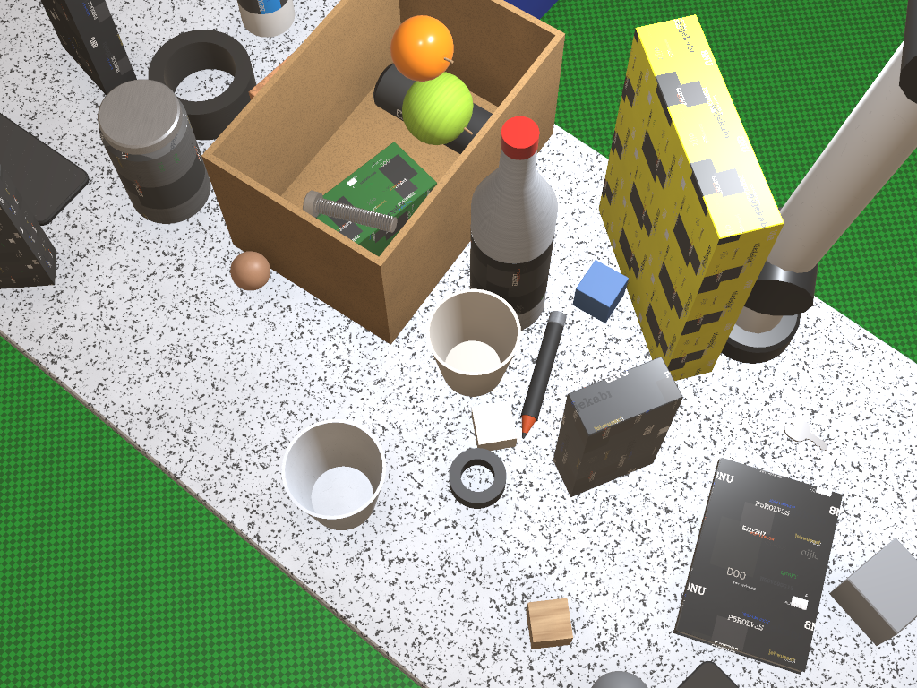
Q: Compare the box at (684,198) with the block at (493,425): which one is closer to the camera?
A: the box
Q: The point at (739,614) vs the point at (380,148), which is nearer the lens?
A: the point at (739,614)
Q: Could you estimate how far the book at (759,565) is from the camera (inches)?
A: ~44.0in
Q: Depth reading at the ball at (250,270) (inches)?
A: ~47.8in
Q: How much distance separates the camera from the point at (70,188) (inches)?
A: ~50.6in
